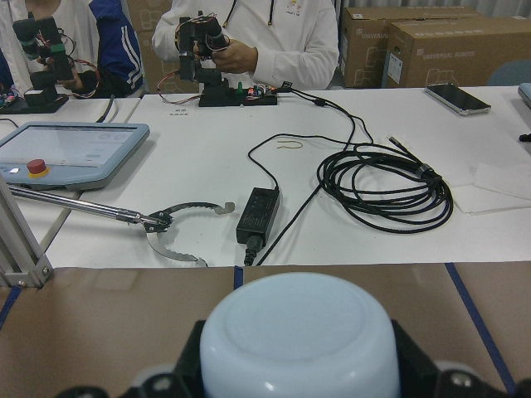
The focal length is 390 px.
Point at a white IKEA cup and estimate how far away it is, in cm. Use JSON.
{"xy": [295, 335], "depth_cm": 11.0}
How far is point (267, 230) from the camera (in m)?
0.57
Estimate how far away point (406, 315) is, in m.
0.39
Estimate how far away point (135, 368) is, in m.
0.35
